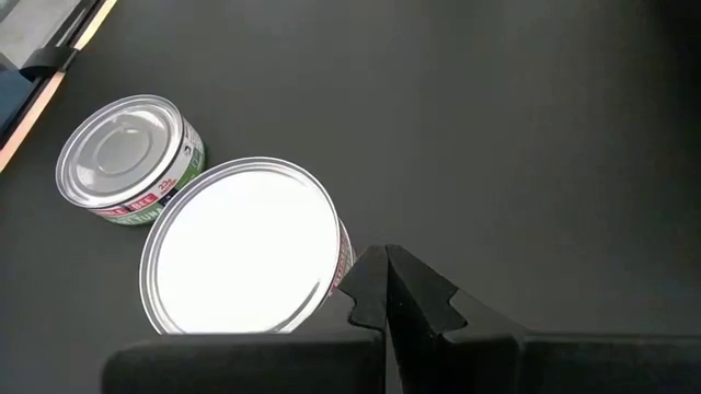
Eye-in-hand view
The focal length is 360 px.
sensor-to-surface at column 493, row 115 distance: 23 centimetres
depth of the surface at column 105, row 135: 23 centimetres
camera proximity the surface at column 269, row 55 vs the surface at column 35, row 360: The surface at column 35, row 360
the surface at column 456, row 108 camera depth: 24 centimetres
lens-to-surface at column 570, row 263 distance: 18 centimetres
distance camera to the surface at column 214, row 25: 32 centimetres
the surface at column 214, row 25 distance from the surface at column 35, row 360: 28 centimetres
